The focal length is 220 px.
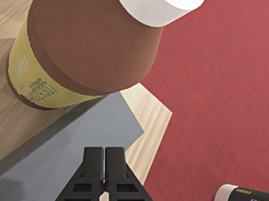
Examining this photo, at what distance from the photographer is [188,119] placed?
0.911 ft

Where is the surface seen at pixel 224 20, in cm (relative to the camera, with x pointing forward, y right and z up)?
(36.2, 14.0, 12.9)

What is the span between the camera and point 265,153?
366 mm

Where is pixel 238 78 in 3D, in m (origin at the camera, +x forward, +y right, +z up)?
(0.357, 0.153, 0.035)

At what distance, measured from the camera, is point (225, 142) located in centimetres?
31.3

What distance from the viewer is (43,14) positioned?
0.079 m

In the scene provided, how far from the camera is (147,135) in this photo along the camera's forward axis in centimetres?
23.7

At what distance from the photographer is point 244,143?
0.338 m

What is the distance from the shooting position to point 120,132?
0.530 feet

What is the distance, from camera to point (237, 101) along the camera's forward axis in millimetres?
345

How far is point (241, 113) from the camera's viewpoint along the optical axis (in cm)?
34.6

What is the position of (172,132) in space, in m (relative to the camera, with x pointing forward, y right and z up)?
(0.259, 0.040, -0.034)
